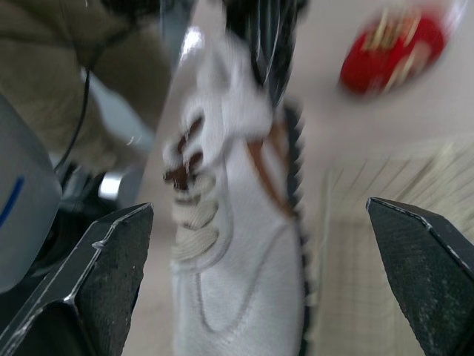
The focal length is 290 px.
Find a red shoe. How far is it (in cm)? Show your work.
Pixel: (398, 44)
Edges: (372, 22), (412, 76)
Apparent size = √((412 − 372)² + (76 − 22)²) = 67 px
Physical size ≈ 7.9 cm
Distance from the camera = focal length × physical size / apparent size = 290 × 7.9 / 67 = 34.2 cm
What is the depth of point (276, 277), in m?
0.12
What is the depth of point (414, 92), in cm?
35.9
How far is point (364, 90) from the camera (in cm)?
34.2
